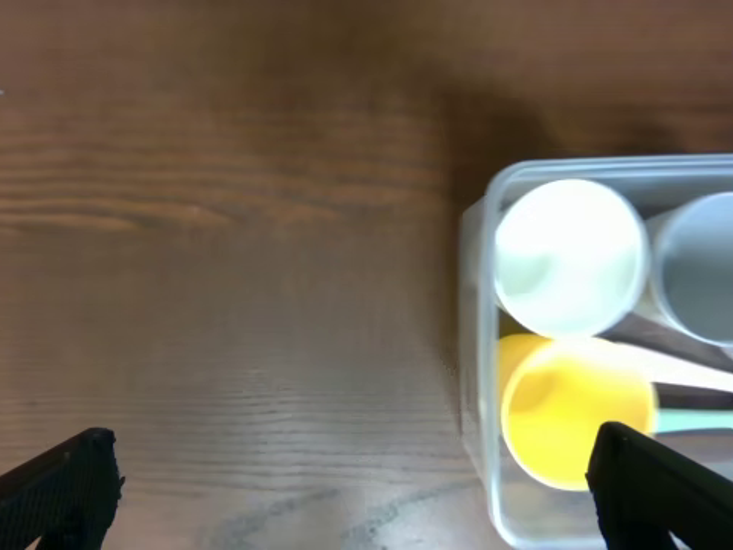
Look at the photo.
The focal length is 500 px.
Question: How far is the container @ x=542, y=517 from where the fingertips are in inches?
Answer: 8.2

